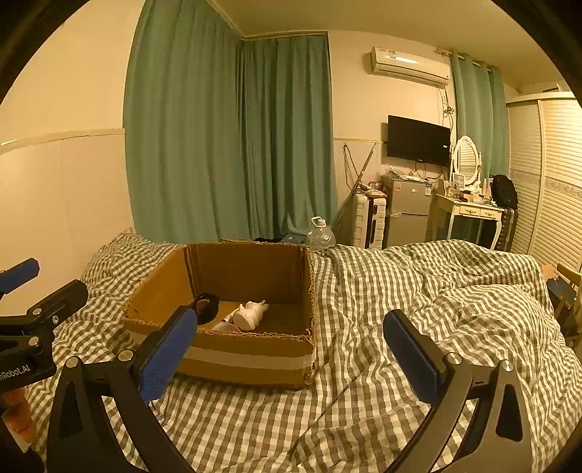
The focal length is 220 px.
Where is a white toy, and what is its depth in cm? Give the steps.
Position in the image: (247, 317)
Edges: (239, 305), (260, 320)
Apparent size = √((260 - 239)² + (320 - 305)²) = 26 px
Physical size ≈ 4.9 cm
Distance from the camera = focal length · physical size / apparent size = 220 · 4.9 / 26 = 41.5 cm
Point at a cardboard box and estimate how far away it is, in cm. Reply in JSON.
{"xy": [275, 355], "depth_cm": 24.8}
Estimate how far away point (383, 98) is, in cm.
181.9
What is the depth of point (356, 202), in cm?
188.6
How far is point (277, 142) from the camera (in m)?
2.161
